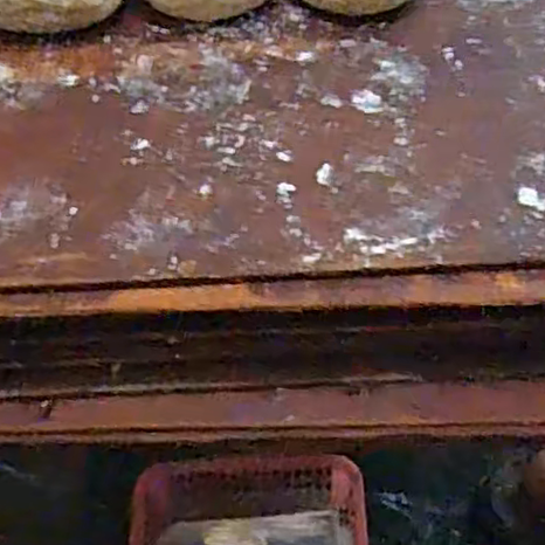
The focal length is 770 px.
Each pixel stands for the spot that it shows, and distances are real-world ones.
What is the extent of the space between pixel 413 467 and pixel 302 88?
0.449 meters

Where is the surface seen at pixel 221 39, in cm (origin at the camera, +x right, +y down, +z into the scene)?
(-2.9, -13.4, 43.6)

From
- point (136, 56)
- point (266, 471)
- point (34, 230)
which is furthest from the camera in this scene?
point (266, 471)

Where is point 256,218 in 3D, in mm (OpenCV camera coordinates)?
(-7, -25, 352)

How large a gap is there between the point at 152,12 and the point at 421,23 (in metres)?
0.158

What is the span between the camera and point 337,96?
0.404 metres

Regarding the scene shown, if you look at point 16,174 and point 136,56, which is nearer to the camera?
point 16,174

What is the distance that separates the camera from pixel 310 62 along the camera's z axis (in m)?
0.422

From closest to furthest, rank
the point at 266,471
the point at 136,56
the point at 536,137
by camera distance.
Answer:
the point at 536,137 < the point at 136,56 < the point at 266,471

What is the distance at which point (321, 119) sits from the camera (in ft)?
1.290

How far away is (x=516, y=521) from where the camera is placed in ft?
2.325

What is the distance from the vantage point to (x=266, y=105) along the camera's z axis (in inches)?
15.75

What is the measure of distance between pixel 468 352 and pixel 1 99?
10.62 inches

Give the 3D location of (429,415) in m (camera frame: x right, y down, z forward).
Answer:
(0.075, 0.068, 0.369)

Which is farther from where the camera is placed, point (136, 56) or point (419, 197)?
point (136, 56)

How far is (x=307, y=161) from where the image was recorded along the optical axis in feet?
1.227

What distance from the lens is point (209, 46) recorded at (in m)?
0.431

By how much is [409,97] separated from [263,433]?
0.189m

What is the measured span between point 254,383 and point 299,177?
0.100 meters

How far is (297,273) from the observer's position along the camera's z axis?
13.09 inches

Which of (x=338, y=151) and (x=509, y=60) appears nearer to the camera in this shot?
(x=338, y=151)

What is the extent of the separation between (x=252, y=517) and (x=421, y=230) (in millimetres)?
415

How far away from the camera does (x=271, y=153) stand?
14.86 inches
